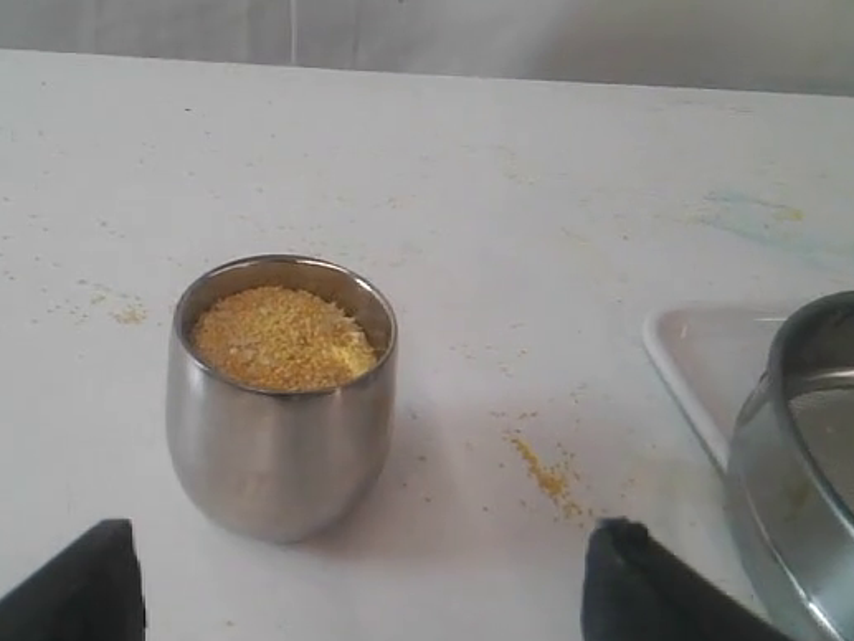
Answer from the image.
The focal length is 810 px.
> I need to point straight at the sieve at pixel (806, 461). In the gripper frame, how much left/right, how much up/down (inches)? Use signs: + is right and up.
[5.4, -1.8]
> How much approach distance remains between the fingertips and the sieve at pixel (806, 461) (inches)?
4.8
